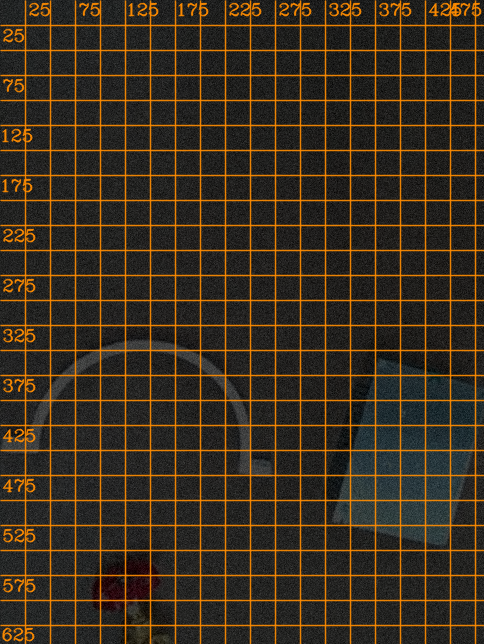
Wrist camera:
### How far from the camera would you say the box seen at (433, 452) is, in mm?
~562 mm

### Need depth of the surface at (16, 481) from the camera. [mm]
~546 mm

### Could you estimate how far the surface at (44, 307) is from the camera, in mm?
~550 mm

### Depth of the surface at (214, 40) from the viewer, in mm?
~570 mm

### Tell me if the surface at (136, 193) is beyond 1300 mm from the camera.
No

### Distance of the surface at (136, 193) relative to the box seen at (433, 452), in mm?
~300 mm

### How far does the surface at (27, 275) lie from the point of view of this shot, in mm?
~547 mm

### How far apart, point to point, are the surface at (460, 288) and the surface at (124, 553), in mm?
~342 mm

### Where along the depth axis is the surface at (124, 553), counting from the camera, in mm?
~560 mm

